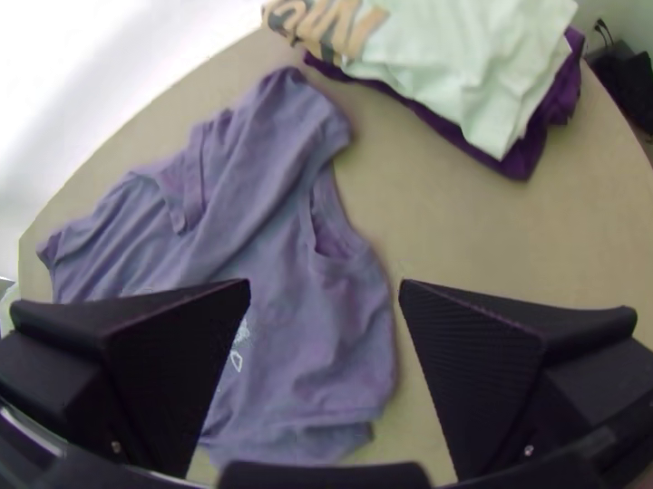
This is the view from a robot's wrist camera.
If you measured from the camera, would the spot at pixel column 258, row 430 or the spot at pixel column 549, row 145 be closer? the spot at pixel column 549, row 145
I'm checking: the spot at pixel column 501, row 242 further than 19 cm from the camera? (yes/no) yes
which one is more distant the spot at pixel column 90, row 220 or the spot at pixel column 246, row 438 the spot at pixel column 90, row 220
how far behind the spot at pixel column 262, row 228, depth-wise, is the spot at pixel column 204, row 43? approx. 9.4 cm
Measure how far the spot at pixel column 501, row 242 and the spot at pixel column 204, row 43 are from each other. approx. 50.5 cm
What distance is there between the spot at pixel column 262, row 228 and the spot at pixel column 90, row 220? approx. 35.4 cm
